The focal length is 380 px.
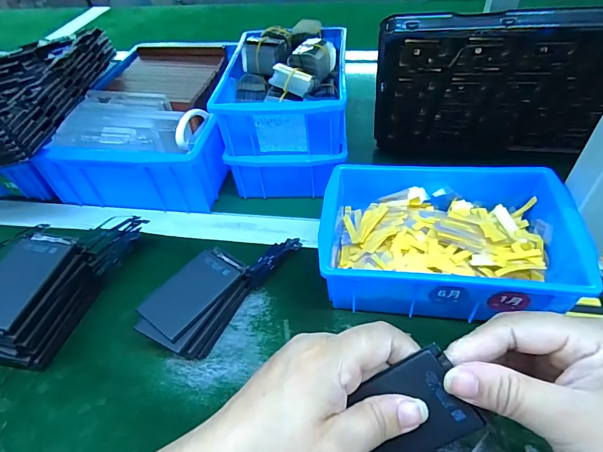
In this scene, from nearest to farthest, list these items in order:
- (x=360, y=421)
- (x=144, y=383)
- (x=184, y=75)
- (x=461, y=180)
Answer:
(x=360, y=421)
(x=144, y=383)
(x=461, y=180)
(x=184, y=75)

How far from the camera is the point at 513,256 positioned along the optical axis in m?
0.320

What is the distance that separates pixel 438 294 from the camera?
0.972 feet

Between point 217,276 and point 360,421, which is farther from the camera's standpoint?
point 217,276

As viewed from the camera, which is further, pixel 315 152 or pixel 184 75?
pixel 184 75

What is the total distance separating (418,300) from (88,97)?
455 millimetres

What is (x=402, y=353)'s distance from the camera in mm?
190

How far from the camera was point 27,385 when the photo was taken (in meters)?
0.303

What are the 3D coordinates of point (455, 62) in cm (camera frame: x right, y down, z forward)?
(12.5, -13.3, 31.0)

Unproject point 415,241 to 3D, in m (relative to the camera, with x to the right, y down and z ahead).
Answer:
(0.101, 0.014, 0.339)

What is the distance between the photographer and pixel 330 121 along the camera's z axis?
0.366 meters

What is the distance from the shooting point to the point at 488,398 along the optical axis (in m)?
0.172

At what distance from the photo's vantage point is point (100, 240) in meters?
0.340

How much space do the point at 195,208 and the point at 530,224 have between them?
0.344m

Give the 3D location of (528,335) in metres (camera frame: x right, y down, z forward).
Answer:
(0.104, 0.050, 0.175)

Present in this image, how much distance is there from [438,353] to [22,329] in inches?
11.11

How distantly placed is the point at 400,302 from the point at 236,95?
28.1 cm

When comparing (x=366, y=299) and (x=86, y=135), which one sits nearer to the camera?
(x=366, y=299)

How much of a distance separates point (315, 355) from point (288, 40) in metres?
0.395

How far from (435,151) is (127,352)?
419mm

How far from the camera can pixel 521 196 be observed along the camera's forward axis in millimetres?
359

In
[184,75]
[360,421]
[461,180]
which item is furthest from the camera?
[184,75]

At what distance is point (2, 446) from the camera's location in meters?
0.275
